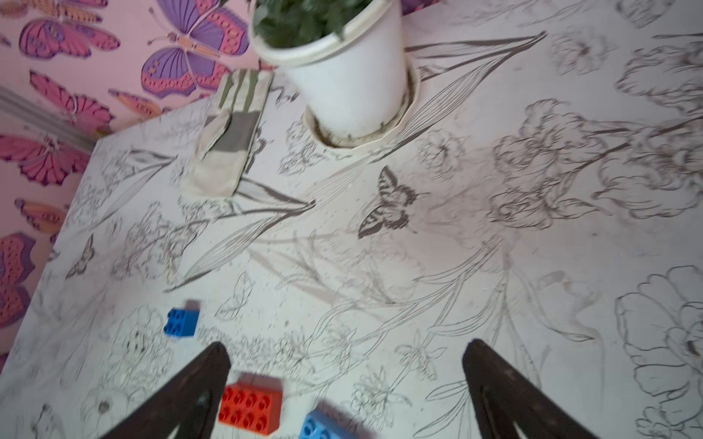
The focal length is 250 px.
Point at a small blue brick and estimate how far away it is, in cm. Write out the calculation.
Position in the image: (179, 326)
Edges: (167, 321), (196, 324)
Apparent size = sqrt((196 - 167)^2 + (324 - 321)^2) = 29 px
Actual size: about 3.7 cm
Distance from the camera = focal length * actual size / apparent size = 250 * 3.7 / 29 = 31.9 cm
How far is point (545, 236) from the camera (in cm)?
22.7
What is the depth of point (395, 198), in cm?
29.3
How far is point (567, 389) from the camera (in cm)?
19.0
